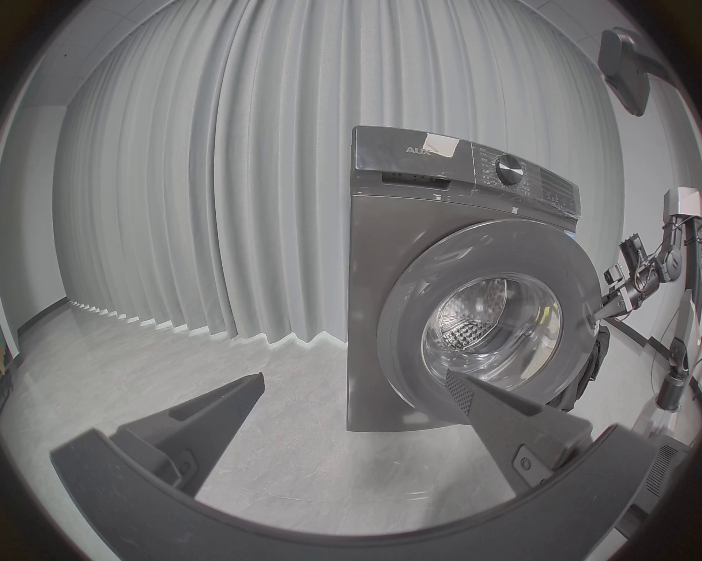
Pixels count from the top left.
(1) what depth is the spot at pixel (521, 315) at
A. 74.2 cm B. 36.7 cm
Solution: B
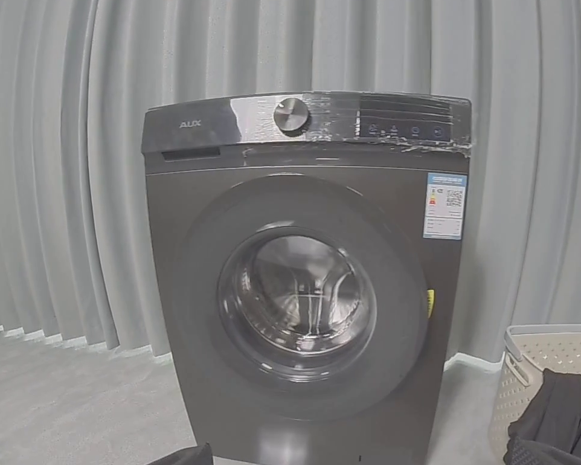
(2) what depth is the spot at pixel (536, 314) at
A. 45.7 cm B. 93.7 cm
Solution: B
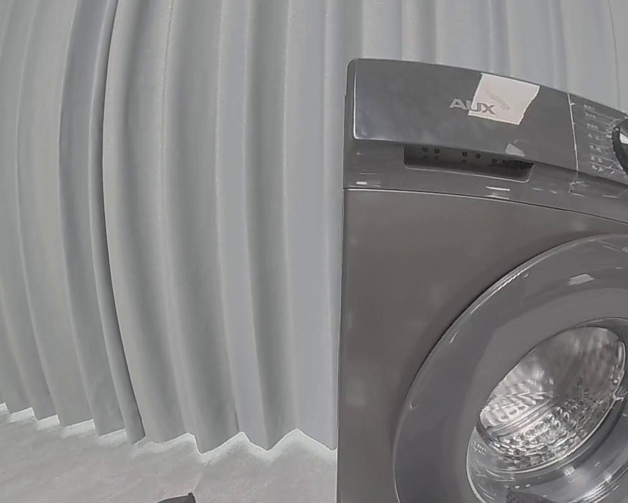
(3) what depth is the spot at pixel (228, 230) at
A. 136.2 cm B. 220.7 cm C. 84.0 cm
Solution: C
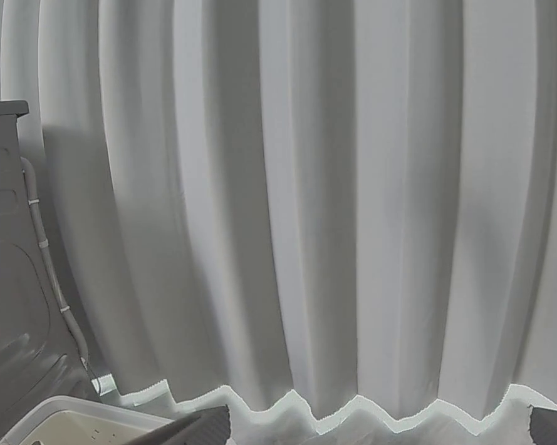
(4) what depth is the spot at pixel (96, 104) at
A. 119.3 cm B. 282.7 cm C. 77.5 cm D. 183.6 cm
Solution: C
